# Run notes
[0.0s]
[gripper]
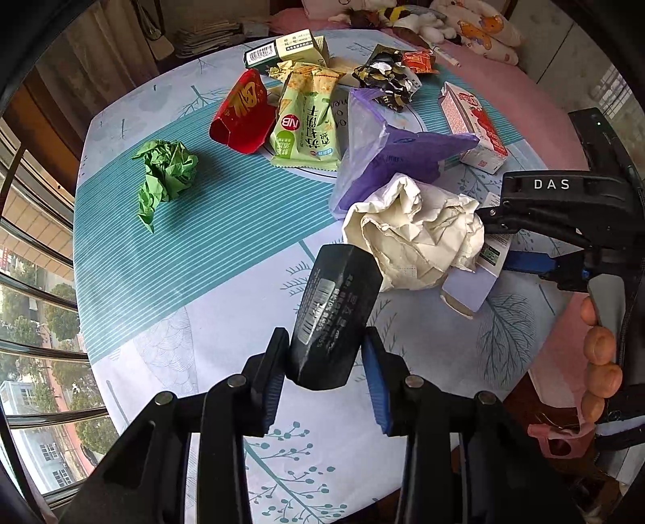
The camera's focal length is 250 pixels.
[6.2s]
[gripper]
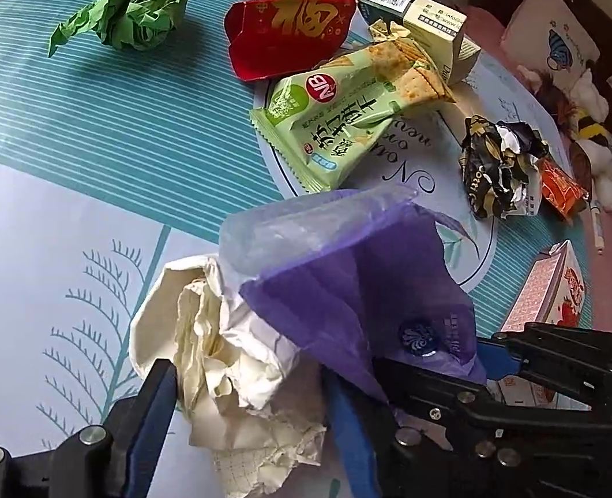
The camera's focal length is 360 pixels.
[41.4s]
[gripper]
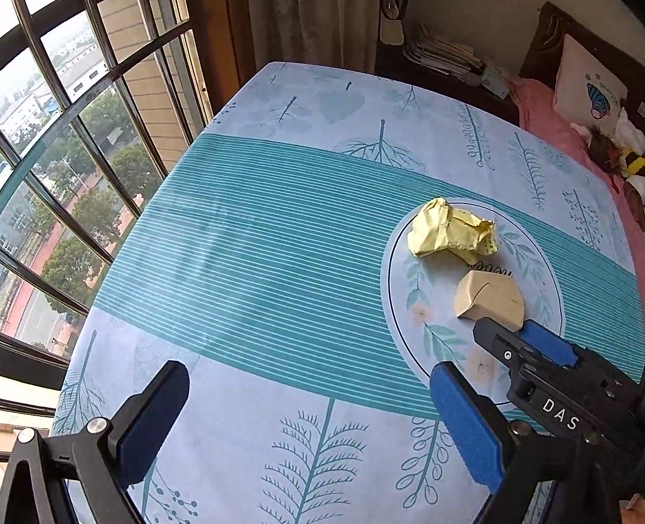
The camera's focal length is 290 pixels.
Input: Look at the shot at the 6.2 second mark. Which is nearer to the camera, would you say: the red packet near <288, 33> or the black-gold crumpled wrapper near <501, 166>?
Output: red packet
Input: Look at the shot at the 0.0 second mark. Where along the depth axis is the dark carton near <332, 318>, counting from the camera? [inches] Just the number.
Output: 4.1
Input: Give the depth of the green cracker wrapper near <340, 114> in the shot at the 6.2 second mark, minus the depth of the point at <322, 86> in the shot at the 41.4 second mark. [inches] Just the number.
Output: -6.8
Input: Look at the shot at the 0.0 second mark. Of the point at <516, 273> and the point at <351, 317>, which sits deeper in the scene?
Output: point at <516, 273>
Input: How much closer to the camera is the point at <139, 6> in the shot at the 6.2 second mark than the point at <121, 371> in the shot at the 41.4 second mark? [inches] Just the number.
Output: 1.9
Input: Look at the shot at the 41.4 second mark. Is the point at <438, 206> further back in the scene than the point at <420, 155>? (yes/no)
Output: No
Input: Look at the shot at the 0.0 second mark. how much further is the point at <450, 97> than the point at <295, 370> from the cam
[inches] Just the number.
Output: 4.7
